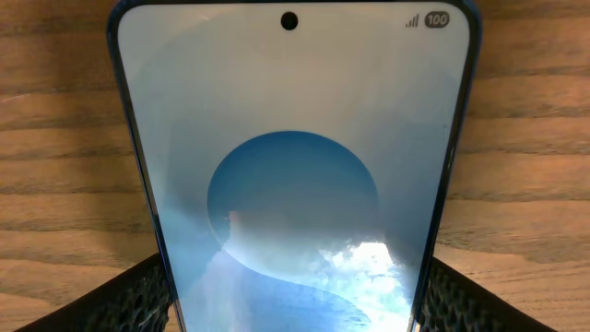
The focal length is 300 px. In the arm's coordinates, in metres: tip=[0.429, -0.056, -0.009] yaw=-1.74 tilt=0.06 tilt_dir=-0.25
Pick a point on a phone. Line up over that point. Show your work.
Phone: pixel (293, 98)
Spot straight below the gripper: (294, 272)
Offset right in the image ≈ 0.000 m
Offset up in the image ≈ 0.056 m
Image right, in the arm's axes = (cos(yaw), sin(yaw)) = (cos(-1.74), sin(-1.74)) = (-0.168, -0.986)
Image up, in the arm's axes = (-sin(yaw), cos(yaw)) = (0.986, -0.168)
Move = offset right * image right + offset up * image up = 0.000 * (-0.168, -0.986) + 0.056 * (0.986, -0.168) = (0.055, -0.009) m
New position = tip + move = (0.429, -0.056) + (0.055, -0.009) = (0.484, -0.065) m
Length of the move = sqrt(0.055^2 + (-0.009)^2) = 0.056 m
Lined up before the move (within 0.02 m)? 0.056 >= 0.02, so no
